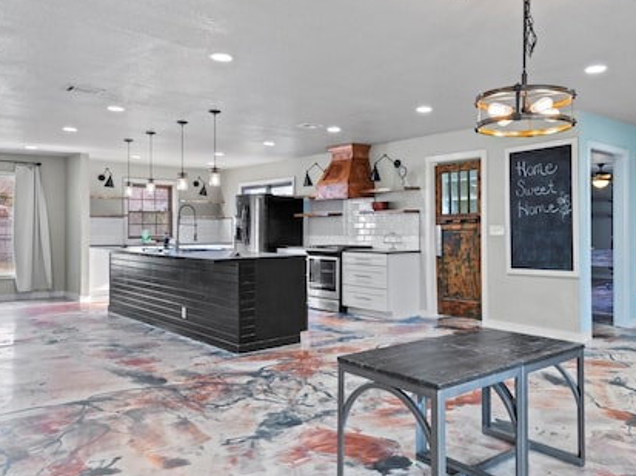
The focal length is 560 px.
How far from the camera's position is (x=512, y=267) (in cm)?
610

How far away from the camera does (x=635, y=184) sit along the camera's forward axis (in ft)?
20.3

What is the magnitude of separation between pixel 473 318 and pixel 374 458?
430 centimetres

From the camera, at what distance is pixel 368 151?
807 centimetres

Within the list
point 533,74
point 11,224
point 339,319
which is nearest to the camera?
point 533,74

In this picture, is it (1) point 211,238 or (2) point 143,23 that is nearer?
(2) point 143,23

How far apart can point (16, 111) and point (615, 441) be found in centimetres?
628

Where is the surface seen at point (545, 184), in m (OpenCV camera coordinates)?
(2.44, -0.58, 5.69)

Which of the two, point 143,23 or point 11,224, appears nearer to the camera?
point 143,23

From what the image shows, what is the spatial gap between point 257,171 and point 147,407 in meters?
7.19

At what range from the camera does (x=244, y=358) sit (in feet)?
16.8

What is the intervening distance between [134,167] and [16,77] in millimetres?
6016

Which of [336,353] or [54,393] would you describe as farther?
[336,353]

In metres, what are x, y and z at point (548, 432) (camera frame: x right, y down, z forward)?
(1.32, 1.11, 3.08)

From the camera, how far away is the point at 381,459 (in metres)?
2.83

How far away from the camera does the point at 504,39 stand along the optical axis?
343 centimetres

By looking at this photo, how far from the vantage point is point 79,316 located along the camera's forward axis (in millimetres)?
7932

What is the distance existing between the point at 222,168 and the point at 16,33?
7.77 metres

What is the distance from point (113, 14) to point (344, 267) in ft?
16.4

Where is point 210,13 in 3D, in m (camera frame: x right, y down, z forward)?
(-0.60, -1.27, 3.20)

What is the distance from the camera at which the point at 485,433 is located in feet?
10.1

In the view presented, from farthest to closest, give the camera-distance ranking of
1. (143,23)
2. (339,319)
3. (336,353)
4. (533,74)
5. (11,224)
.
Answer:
(11,224)
(339,319)
(336,353)
(533,74)
(143,23)

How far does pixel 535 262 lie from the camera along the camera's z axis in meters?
5.82
